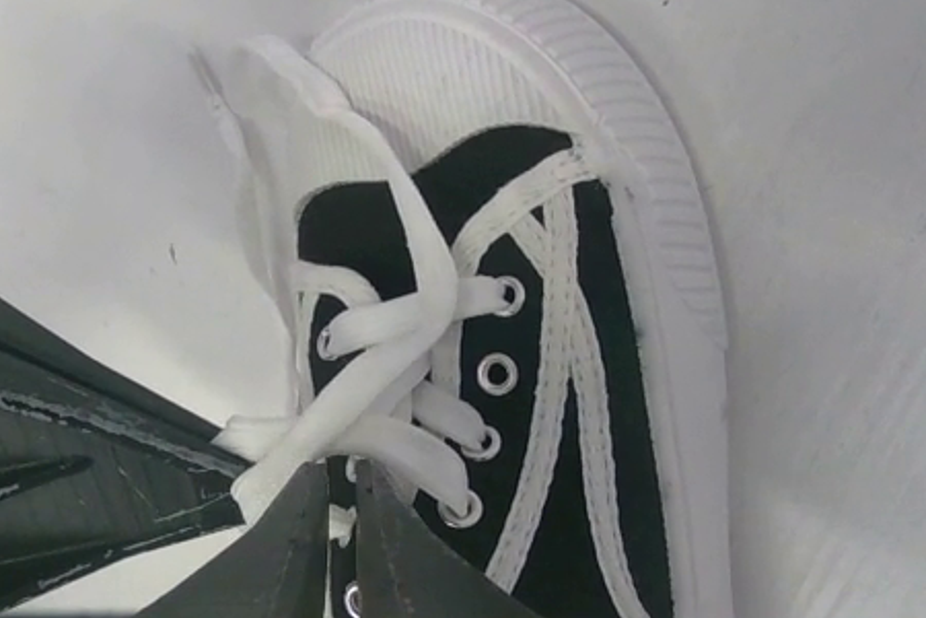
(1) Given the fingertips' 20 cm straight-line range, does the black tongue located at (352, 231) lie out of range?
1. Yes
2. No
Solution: 2
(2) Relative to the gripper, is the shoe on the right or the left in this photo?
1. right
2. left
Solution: 1
